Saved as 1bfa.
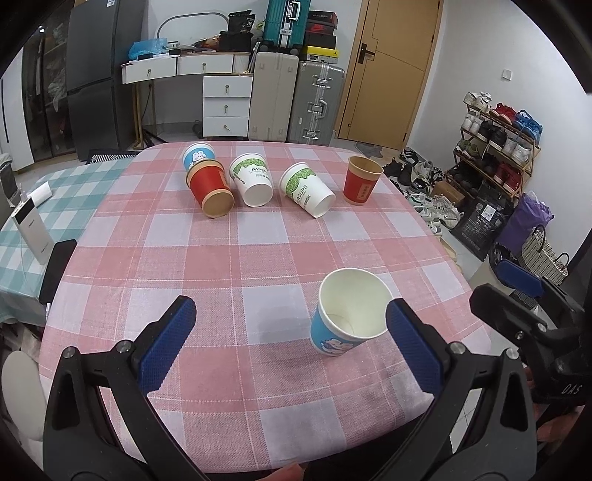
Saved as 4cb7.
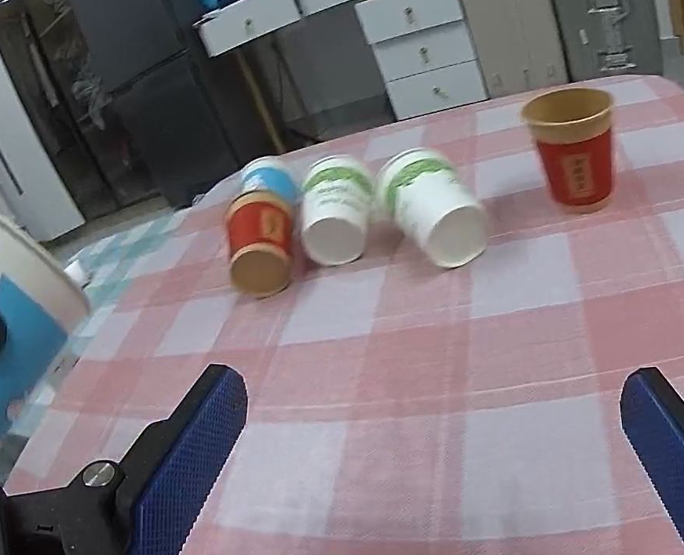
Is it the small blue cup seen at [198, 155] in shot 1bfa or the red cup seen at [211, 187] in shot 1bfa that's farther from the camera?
the small blue cup

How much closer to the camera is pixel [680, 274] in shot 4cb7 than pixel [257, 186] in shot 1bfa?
0.112 m

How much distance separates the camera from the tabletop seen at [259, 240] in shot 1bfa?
0.341 m

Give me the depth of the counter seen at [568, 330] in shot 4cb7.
0.265 m

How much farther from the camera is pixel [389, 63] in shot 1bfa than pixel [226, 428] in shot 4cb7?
1.594 m

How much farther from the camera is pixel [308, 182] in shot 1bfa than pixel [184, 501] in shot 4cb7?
0.289 m

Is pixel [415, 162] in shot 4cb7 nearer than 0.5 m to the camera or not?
yes

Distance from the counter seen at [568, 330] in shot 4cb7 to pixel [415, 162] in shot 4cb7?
0.180 m

